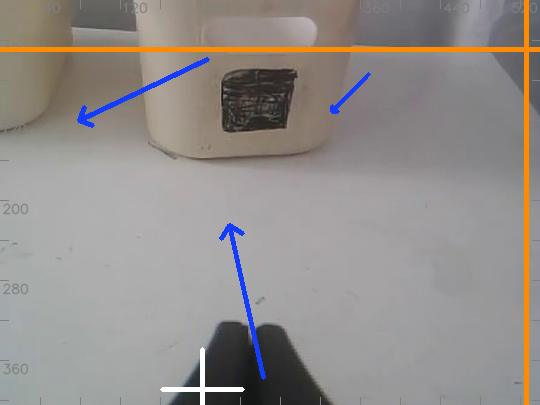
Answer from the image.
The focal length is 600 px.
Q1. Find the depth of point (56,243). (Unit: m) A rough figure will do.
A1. 0.41

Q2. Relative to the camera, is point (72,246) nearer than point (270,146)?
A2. Yep.

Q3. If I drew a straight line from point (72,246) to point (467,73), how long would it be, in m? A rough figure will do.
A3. 0.47

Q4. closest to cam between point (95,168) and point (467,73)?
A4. point (95,168)

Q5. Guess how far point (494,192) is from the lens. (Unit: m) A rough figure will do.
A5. 0.48

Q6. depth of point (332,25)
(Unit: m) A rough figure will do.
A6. 0.44

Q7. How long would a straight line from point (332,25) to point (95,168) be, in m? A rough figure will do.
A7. 0.22

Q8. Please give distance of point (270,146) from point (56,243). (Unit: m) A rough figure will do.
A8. 0.19

